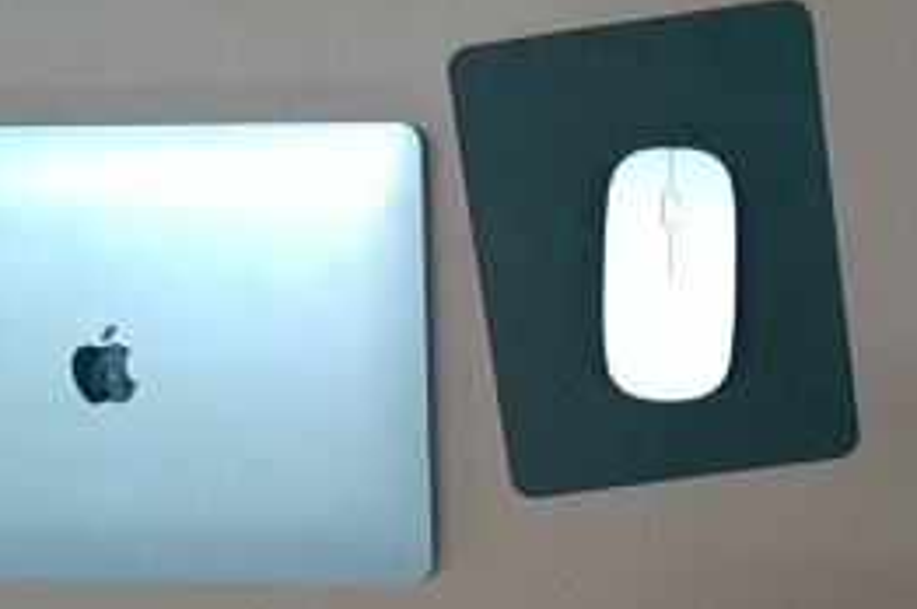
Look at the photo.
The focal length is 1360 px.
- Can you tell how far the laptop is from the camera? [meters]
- 0.628 metres
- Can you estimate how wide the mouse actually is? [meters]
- 0.059 metres
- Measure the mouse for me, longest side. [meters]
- 0.112 metres
